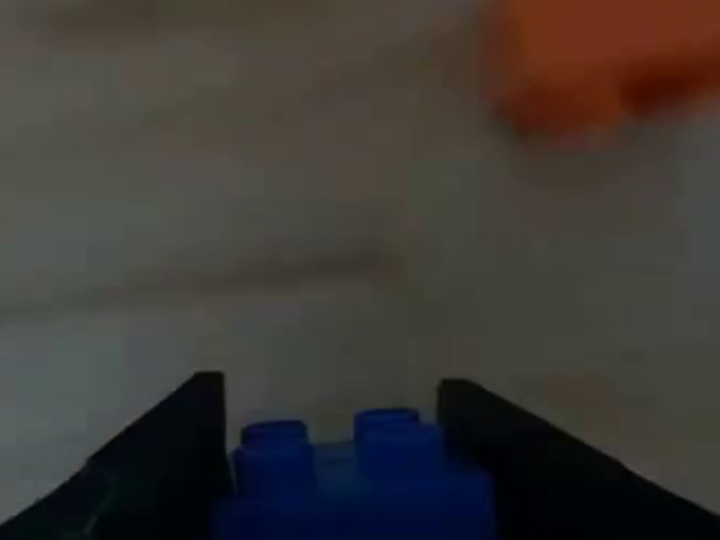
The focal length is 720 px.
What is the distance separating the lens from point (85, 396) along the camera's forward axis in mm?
127

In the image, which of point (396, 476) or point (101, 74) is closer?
point (396, 476)

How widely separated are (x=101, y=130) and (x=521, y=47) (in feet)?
0.240

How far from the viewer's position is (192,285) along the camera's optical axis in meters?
0.125

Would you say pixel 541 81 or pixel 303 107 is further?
pixel 303 107

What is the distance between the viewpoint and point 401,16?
0.120 m

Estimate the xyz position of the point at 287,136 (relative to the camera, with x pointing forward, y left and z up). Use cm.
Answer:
(12.2, 1.3, 2.3)

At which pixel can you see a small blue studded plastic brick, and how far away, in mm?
(356,538), 77 mm

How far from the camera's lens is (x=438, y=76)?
4.74 inches

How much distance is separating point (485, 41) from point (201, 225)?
0.056 metres

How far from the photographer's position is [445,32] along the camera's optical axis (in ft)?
0.393

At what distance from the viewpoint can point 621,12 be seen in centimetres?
8.9

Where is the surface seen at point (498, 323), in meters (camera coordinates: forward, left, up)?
(0.123, -0.022, -0.009)

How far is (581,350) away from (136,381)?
76 millimetres

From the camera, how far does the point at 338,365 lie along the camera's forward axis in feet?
0.408

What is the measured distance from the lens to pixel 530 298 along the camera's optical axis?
122 millimetres

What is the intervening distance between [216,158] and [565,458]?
0.245 feet
